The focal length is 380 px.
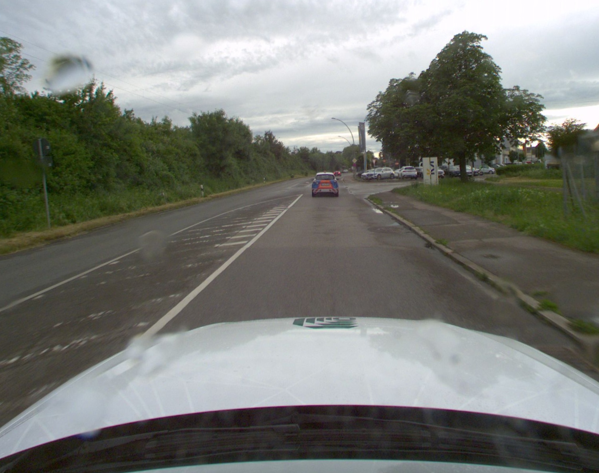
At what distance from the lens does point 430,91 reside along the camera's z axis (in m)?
24.6

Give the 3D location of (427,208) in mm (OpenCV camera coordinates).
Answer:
(4668, -1016, 13764)

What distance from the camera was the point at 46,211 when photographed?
12779mm

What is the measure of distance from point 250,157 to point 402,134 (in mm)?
35658

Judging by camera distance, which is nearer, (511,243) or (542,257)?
(542,257)

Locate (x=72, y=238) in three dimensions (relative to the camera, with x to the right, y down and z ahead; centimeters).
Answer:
(-670, -1, 1199)

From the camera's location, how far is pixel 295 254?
284 inches

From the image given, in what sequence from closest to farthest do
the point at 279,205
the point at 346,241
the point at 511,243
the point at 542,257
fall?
the point at 542,257 < the point at 511,243 < the point at 346,241 < the point at 279,205

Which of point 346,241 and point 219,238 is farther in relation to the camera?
point 219,238

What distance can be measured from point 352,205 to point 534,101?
1643 centimetres

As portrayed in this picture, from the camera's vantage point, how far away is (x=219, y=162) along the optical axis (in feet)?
136

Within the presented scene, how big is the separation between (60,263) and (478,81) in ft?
78.9

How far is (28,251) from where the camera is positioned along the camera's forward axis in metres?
9.89

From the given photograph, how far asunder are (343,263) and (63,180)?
1641cm

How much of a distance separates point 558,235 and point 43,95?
89.4 feet

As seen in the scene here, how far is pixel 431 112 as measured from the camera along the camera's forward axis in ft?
79.0

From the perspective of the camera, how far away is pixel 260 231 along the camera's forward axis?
10.4m

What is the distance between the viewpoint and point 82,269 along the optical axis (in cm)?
718

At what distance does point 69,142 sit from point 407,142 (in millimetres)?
19402

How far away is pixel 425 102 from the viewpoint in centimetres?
2374

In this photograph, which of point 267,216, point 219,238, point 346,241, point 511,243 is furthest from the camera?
point 267,216

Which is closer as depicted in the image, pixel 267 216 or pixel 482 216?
pixel 482 216

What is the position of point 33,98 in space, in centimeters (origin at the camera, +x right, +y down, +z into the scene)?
(-1451, -750, 2089)
